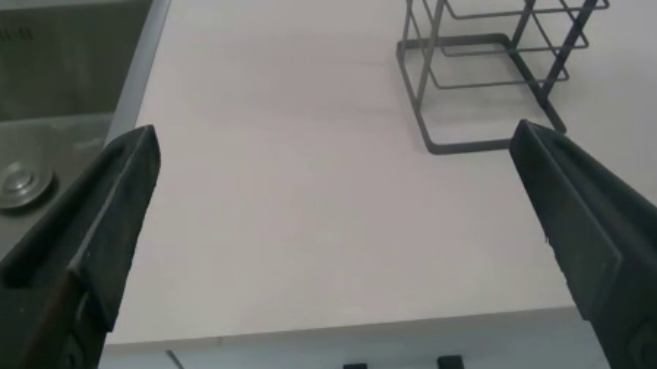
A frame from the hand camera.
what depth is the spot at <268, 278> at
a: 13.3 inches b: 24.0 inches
a
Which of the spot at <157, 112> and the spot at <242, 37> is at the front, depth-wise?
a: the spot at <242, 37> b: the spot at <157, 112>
b
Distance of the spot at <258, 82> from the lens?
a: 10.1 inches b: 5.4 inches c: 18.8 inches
c
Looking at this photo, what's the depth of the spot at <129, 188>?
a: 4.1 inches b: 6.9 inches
a
